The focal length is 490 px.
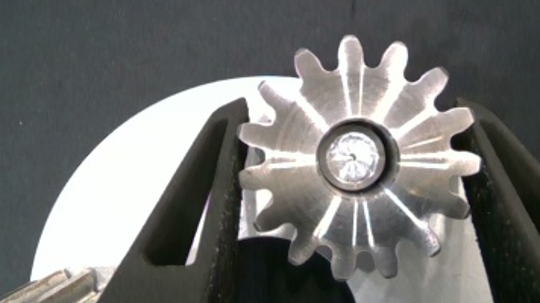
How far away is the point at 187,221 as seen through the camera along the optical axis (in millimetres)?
92

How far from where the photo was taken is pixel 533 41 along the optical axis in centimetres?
12.7

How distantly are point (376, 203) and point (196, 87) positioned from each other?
6.7cm

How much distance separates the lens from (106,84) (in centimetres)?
14.4

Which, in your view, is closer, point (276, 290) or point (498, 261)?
point (498, 261)

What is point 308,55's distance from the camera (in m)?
0.10

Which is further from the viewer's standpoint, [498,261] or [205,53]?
[205,53]

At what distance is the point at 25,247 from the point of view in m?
0.15

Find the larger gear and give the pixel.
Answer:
(358,178)

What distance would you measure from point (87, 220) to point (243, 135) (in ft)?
0.20

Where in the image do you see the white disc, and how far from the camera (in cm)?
[122,188], 13.5 cm

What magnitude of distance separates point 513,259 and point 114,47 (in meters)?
0.12

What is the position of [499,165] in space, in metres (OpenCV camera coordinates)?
(0.045, 0.003, 0.093)

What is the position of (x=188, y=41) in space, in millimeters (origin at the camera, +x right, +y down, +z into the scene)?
(-23, -31, 140)

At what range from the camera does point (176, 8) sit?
140mm

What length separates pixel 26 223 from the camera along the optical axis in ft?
0.49

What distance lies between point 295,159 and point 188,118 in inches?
1.74

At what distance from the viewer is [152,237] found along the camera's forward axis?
3.30 inches

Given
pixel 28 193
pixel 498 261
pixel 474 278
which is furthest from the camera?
pixel 28 193
